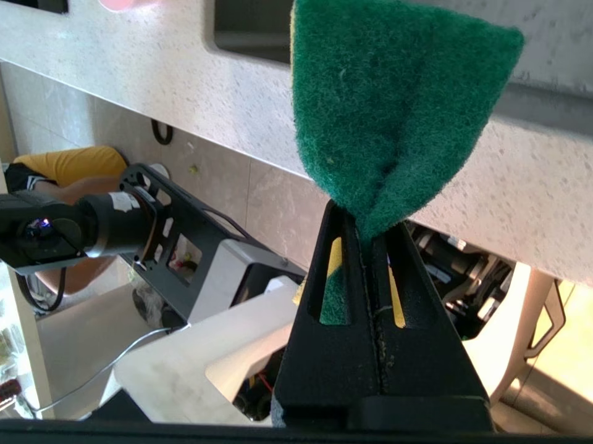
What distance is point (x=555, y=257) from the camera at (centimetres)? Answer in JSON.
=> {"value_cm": 28.2}
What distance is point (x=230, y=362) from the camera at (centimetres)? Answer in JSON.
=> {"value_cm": 32.8}
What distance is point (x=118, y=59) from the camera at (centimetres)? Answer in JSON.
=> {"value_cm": 55.0}
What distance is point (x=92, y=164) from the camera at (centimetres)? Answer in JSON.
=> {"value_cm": 210.1}
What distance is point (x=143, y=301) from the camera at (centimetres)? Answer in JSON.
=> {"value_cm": 200.2}
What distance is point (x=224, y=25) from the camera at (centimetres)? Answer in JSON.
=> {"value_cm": 45.2}
